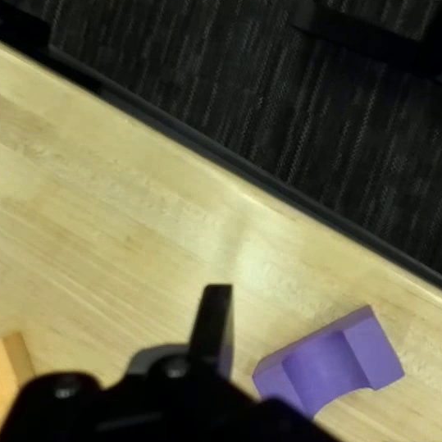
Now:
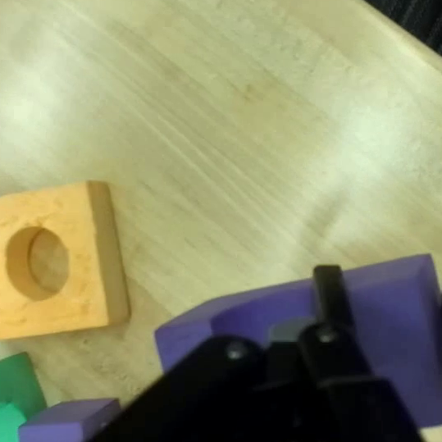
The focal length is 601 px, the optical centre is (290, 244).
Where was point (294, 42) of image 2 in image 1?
[159, 200]
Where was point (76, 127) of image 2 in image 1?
out of view
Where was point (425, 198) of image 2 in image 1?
[280, 308]
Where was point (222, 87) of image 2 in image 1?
[106, 241]
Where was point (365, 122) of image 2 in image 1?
[225, 256]
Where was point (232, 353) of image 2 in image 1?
on the gripper
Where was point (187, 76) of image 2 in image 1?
[75, 236]
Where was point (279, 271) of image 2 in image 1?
hidden
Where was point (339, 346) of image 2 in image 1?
on the gripper
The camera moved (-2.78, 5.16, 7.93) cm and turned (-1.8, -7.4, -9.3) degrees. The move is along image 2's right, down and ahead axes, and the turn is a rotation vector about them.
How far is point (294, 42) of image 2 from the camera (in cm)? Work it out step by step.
Same point in image 1: (159, 200)
Lens distortion: small
Without the rotation = (159, 200) rotated by (1.8, 7.4, 9.3) degrees = (248, 168)
Shift in y = 168 − 42 = 126 px
Pixels from centre = 168 − 244 = -76 px
Depth = (focal length × move down − pixels from centre × move ahead) ÷ shift = (601 × 5.16 − (-76) × 7.93) ÷ 126 = (3101.16 − (-602.68)) ÷ 126 = 3703.84 ÷ 126 = 29.4 cm
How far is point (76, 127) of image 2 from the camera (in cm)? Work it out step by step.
Same point in image 1: out of view, so can't triangulate
Depth ≈ 32.3 cm
